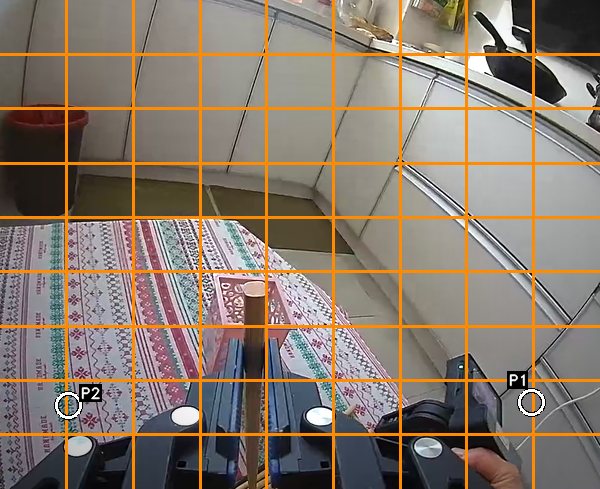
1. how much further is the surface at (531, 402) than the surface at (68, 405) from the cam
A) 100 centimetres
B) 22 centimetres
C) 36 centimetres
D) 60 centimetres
C) 36 centimetres
